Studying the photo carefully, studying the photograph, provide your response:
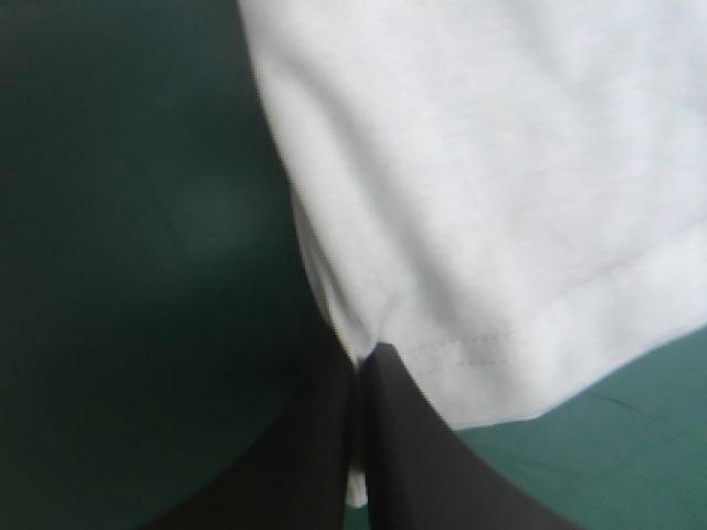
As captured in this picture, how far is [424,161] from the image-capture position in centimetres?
11.7

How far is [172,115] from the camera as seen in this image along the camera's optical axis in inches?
4.46

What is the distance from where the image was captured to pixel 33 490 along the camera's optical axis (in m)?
0.124

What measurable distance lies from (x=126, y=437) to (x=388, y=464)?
7.6cm

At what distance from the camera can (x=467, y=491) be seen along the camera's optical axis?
6.7 cm

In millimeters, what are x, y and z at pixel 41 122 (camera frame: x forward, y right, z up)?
(110, -62, 24)

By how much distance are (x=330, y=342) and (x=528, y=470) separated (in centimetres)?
6.4

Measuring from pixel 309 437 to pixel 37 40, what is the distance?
0.093m

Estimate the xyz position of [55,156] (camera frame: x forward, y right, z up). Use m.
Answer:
(0.112, -0.060, 0.017)

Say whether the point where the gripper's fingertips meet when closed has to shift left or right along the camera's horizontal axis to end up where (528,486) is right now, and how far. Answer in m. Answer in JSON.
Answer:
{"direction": "right", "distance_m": 0.043}

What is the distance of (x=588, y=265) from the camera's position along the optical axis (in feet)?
0.433

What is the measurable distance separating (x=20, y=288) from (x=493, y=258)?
0.337ft

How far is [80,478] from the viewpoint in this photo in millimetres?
124

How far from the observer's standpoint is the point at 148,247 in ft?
0.386

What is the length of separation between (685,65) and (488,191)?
0.180 feet

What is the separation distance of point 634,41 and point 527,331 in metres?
0.071

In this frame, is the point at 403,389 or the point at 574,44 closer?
the point at 403,389

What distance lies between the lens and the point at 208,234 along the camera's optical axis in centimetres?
11.9

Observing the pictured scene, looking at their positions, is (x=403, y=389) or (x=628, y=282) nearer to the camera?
(x=403, y=389)

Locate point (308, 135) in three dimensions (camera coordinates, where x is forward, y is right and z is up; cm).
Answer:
(11.2, -0.9, 2.1)

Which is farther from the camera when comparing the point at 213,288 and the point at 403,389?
the point at 213,288

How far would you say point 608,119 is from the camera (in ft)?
0.413

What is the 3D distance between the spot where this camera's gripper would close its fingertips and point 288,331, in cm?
1.9

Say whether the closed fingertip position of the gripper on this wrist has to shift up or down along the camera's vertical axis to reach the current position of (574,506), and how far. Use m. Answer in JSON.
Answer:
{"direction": "down", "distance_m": 0.037}

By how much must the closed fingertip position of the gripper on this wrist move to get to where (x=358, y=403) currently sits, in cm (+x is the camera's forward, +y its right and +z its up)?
(-1.4, 0.0, 0.0)
